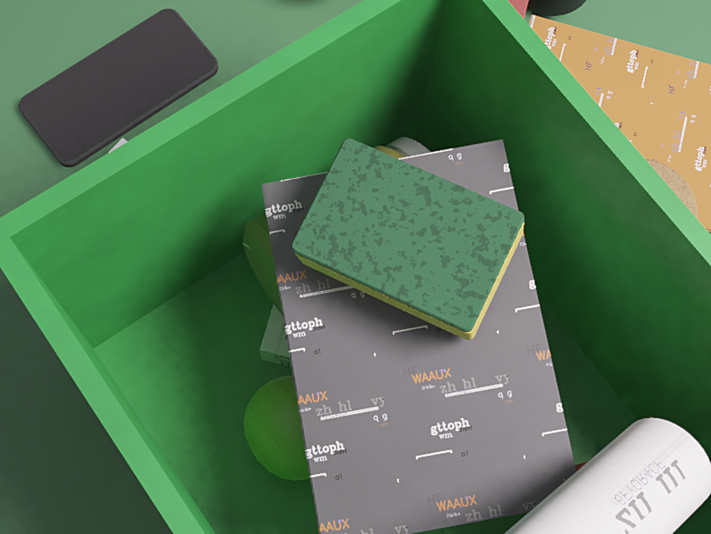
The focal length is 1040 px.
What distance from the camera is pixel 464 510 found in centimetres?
55.3

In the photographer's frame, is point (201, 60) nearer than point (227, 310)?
No

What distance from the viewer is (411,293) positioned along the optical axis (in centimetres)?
53.9

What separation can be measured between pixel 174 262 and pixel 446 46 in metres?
0.221

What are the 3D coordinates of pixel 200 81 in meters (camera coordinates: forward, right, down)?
(0.782, -0.117, -0.139)

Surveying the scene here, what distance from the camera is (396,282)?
54.1 cm

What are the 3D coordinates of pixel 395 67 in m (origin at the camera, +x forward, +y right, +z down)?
(0.638, 0.025, -0.122)

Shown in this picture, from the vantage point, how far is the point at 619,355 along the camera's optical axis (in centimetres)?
68.1

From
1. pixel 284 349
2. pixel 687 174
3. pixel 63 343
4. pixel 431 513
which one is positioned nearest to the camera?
pixel 63 343

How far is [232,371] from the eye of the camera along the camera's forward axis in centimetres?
71.4

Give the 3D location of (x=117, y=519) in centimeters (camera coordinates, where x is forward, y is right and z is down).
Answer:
(68.2, -15.6, 16.5)

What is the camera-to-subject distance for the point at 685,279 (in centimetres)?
55.3

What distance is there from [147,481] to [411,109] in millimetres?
345

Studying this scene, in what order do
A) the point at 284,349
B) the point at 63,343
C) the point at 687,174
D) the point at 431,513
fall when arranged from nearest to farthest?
the point at 63,343
the point at 431,513
the point at 284,349
the point at 687,174

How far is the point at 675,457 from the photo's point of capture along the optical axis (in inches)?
20.64

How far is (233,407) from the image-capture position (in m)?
0.706

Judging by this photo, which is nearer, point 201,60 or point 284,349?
point 284,349

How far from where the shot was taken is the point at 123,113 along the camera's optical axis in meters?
0.768

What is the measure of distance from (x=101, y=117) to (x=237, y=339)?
0.197 m

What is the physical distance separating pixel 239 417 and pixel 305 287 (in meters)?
0.160

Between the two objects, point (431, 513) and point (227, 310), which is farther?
point (227, 310)

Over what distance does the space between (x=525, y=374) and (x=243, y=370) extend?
0.225 meters

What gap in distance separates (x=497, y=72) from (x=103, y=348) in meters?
0.326
